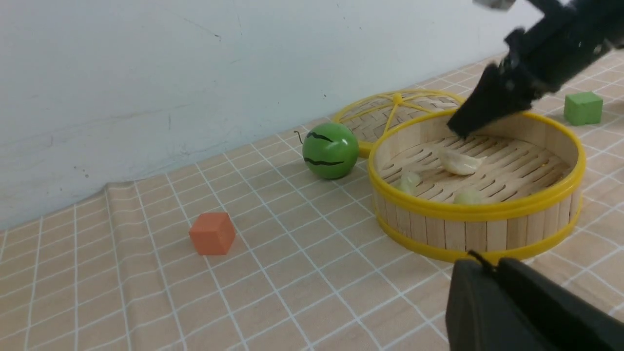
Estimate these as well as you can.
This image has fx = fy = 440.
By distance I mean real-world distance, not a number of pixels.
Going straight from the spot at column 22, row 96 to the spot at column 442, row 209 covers 0.57 meters.
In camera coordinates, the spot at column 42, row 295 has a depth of 0.50 meters.
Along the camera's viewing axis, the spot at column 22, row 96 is 0.60 meters out.
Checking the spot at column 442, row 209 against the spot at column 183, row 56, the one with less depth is the spot at column 442, row 209.
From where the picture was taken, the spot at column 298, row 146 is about 0.71 meters away.
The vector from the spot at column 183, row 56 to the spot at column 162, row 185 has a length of 0.20 meters.
